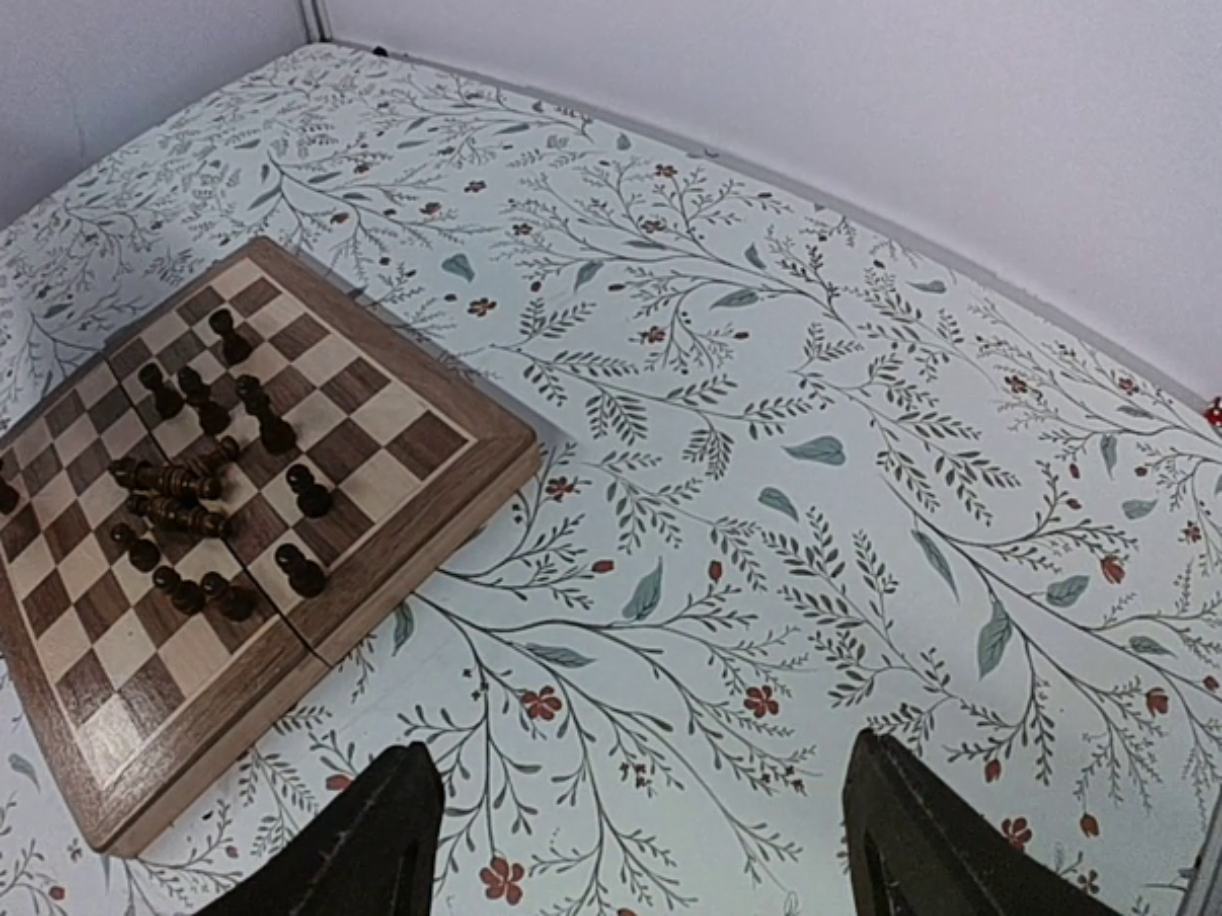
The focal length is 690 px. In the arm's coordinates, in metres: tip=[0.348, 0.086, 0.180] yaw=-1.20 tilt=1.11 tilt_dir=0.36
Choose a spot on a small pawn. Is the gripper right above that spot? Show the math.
Small pawn: at (169, 400)
Going straight down, the gripper lands at: (635, 847)
Offset right in the picture: about -0.255 m
Offset up in the picture: about 0.202 m
Picture right, in the arm's axes = (cos(yaw), sin(yaw)) = (cos(-1.20), sin(-1.20)) = (0.362, -0.932)
Picture up, in the arm's axes = (-sin(yaw), cos(yaw)) = (0.932, 0.362)
Move = offset right * picture right + offset up * picture up = -0.255 * (0.362, -0.932) + 0.202 * (0.932, 0.362) = (0.096, 0.311) m
Goal = tip + move = (0.348, 0.086) + (0.096, 0.311) = (0.444, 0.397) m
Distance to move = sqrt(0.096^2 + 0.311^2) = 0.325 m
Lined up (within 0.02 m)? 0.325 >= 0.02, so no
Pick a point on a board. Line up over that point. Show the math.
Board: at (146, 698)
Going straight down, the gripper lands at: (635, 847)
Offset right in the picture: about -0.211 m
Offset up in the picture: about 0.039 m
Picture right, in the arm's axes = (cos(yaw), sin(yaw)) = (cos(-1.20), sin(-1.20)) = (0.362, -0.932)
Picture up, in the arm's axes = (-sin(yaw), cos(yaw)) = (0.932, 0.362)
Move = offset right * picture right + offset up * picture up = -0.211 * (0.362, -0.932) + 0.039 * (0.932, 0.362) = (-0.040, 0.211) m
Goal = tip + move = (0.348, 0.086) + (-0.040, 0.211) = (0.308, 0.297) m
Distance to move = sqrt((-0.040)^2 + 0.211^2) = 0.215 m
Lined up before moving (within 0.02 m)? 0.215 >= 0.02, so no
